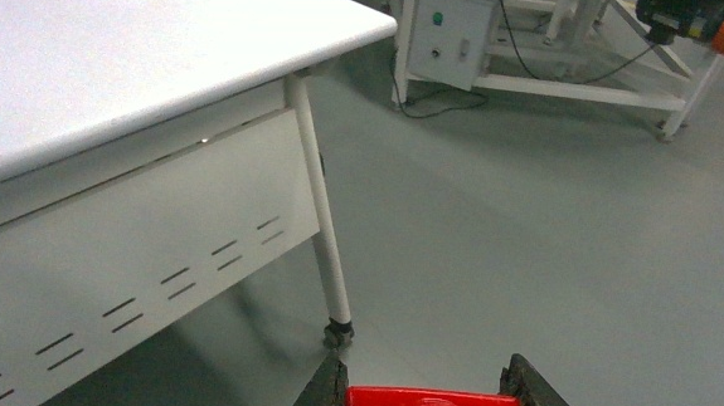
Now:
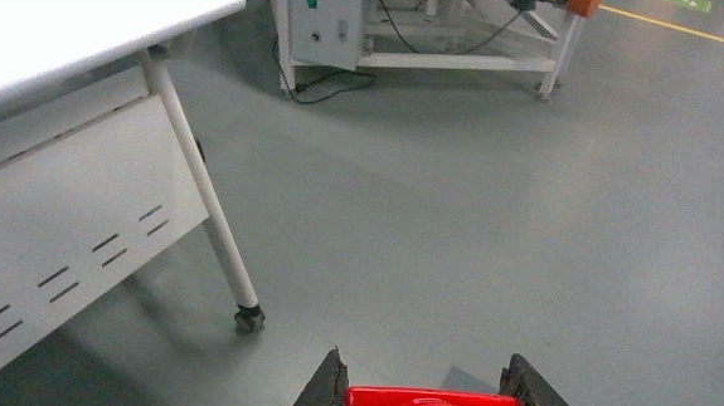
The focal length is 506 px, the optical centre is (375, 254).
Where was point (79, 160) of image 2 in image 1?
[214, 167]
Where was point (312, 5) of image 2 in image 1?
[437, 22]
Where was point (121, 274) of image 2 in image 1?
[233, 279]
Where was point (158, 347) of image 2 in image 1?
[248, 347]
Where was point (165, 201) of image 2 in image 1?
[283, 213]
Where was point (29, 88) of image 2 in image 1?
[192, 104]
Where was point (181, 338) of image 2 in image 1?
[271, 342]
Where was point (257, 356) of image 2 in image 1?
hidden
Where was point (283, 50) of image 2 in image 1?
[401, 64]
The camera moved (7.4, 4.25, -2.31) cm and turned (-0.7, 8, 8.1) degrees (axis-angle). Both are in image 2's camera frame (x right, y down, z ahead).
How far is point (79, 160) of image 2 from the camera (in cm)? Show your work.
Same point in image 1: (214, 167)
Lens distortion: small
Without the rotation = (214, 167) rotated by (0.7, -8, -8.1) degrees = (120, 186)
Parallax in x = 120 - 79 = 41 px
Pixels from centre = 120 - 375 = -255 px
Depth = (focal length * move right - pixels from centre * move ahead) / parallax = (506 * 7.4 - (-255) * (-2.31)) / 41 = (3744.4 - 589.05) / 41 = 3155.35 / 41 = 77.0 cm
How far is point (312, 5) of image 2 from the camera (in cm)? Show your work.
Same point in image 1: (437, 22)
Lens distortion: small
Without the rotation = (437, 22) rotated by (0.7, -8, -8.1) degrees = (333, 14)
Parallax in x = 333 - 312 = 21 px
Pixels from centre = 333 - 375 = -42 px
Depth = (focal length * move right - pixels from centre * move ahead) / parallax = (506 * 7.4 - (-42) * (-2.31)) / 21 = (3744.4 - 97.02) / 21 = 3647.38 / 21 = 173.7 cm
